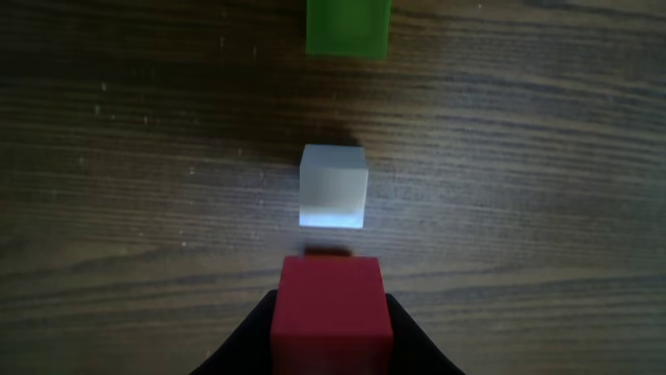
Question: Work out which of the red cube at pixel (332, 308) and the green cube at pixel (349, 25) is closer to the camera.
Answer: the red cube

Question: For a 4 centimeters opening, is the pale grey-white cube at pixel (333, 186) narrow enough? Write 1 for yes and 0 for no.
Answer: 1

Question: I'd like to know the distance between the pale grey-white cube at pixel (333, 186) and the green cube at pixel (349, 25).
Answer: 5.5 centimeters

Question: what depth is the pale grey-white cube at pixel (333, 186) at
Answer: 12.7 centimeters

